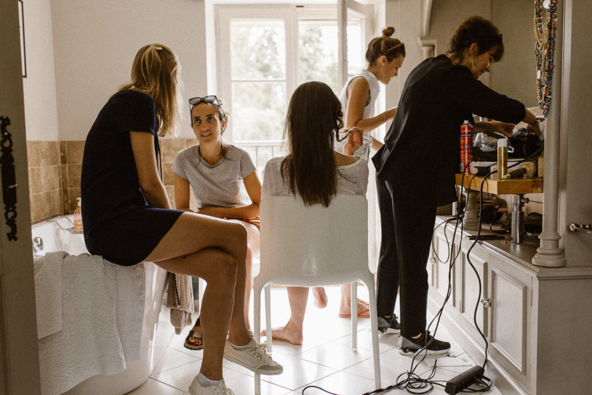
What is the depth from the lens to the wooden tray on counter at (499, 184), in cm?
214.1
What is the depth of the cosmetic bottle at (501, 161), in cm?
218.2
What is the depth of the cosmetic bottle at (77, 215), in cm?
358.9
